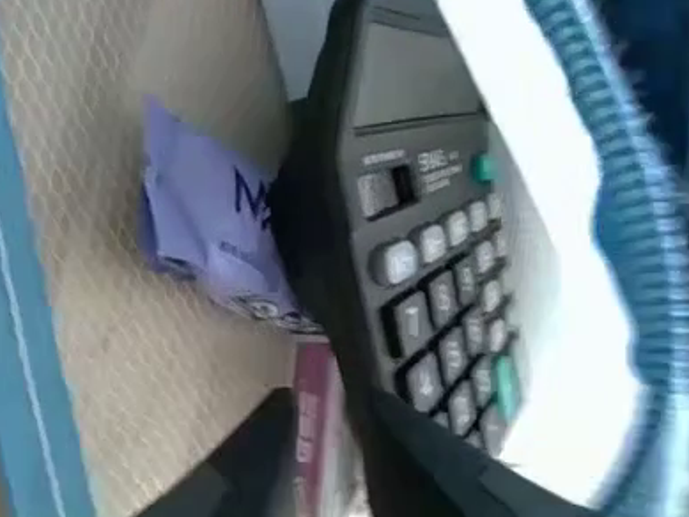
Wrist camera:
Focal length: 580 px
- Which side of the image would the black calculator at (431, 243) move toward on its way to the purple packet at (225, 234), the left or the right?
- left
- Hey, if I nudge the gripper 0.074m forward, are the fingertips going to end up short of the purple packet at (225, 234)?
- no
